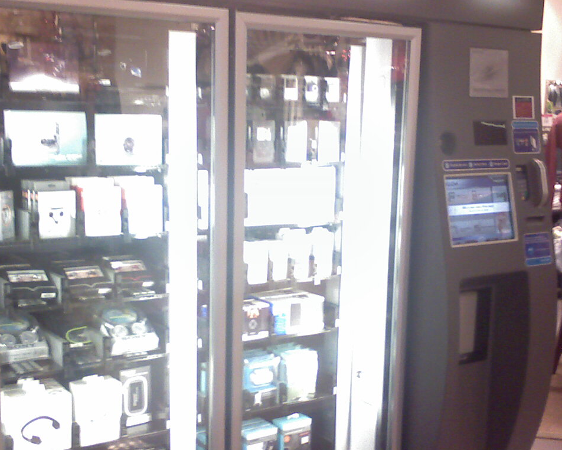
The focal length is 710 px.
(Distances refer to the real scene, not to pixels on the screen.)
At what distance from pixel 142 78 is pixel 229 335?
0.95m

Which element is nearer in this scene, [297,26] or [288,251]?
[297,26]

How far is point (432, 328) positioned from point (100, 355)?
1.24 metres

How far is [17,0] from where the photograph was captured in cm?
186

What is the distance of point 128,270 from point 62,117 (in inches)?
23.6

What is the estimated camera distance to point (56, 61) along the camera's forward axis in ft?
7.52

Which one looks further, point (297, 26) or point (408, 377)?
point (408, 377)

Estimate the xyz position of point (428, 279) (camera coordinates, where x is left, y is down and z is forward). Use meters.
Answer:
(-0.56, 0.21, 2.68)

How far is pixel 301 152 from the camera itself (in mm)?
2871

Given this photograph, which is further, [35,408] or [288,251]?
[288,251]

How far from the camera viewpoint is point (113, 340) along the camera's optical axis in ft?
8.37

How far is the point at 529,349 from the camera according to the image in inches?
112

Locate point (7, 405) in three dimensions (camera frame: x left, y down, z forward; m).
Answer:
(0.93, 0.61, 2.34)

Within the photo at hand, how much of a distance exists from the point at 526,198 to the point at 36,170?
6.12ft

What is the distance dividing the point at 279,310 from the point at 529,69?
4.56 ft

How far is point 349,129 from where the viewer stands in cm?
285

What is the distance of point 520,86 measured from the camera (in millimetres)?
2823

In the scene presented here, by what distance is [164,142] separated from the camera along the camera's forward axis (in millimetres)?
2525

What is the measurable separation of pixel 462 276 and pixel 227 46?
1.21 metres

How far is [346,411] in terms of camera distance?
2978 mm

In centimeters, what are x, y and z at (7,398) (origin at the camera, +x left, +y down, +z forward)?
(93, 59, 235)
